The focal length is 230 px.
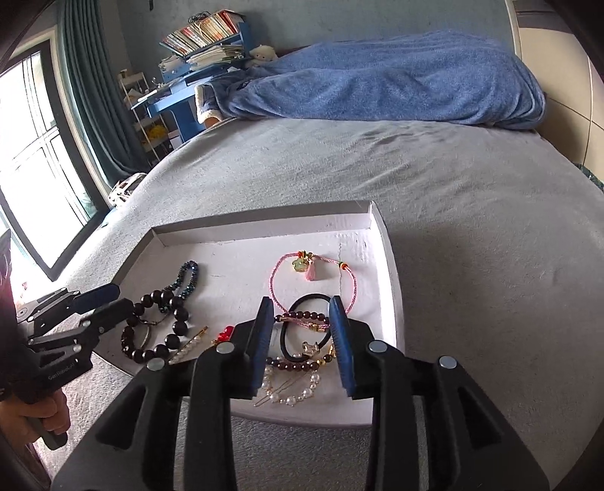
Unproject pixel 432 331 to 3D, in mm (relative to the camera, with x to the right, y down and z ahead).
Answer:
(102, 64, 148)

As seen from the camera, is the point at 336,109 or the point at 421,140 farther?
the point at 336,109

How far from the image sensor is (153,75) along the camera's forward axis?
132.3 cm

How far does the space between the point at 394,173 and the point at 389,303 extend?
25.3 centimetres

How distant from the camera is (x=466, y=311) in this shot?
0.150m

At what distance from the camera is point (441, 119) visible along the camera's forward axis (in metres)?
0.553

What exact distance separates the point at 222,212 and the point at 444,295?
0.312 m

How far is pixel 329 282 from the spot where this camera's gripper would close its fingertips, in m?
0.076

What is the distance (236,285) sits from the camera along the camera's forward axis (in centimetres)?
22.0

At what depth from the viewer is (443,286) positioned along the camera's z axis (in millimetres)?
174

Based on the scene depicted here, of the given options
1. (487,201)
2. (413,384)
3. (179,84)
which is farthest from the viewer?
(179,84)

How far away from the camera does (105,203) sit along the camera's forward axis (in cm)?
149.2

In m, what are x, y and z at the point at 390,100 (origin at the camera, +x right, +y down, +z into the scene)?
(0.300, -0.483, 0.608)

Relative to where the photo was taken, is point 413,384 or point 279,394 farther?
point 279,394

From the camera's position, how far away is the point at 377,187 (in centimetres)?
30.9

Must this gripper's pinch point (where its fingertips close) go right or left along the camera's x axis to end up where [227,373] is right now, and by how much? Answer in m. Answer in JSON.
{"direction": "left", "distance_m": 0.025}

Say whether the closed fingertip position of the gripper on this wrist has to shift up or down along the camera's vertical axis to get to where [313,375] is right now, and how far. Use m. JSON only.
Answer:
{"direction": "down", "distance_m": 0.048}

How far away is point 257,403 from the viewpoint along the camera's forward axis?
0.436ft

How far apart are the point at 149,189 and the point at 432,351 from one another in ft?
2.048

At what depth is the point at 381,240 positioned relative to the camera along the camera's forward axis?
0.182 meters

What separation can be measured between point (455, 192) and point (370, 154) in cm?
17.7

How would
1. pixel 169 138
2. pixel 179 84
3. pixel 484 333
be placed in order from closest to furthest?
pixel 484 333 → pixel 179 84 → pixel 169 138

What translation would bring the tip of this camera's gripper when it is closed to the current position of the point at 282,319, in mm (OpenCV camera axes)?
(-14, 20, 46)

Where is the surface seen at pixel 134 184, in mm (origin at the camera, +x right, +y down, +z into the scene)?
(-1143, -438, 1272)

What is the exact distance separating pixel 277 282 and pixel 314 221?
0.074m

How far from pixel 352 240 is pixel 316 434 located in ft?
0.581

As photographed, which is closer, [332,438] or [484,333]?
[332,438]
